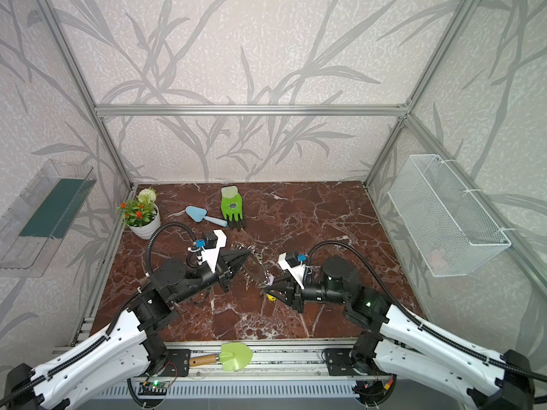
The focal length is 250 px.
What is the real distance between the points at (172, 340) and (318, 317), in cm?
48.1
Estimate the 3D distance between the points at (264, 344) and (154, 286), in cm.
49.9
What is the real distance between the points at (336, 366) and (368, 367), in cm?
12.0
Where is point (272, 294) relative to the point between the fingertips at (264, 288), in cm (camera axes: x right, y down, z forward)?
1.8, 1.0, -1.7
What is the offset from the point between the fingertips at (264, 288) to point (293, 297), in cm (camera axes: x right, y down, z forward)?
6.5, 0.6, -5.0
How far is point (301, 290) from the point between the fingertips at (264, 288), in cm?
10.9
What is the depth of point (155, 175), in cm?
123.5
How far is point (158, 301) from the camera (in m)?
0.540
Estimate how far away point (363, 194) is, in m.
1.193
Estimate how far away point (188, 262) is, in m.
0.567
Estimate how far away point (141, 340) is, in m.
0.507
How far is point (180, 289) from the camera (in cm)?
51.0
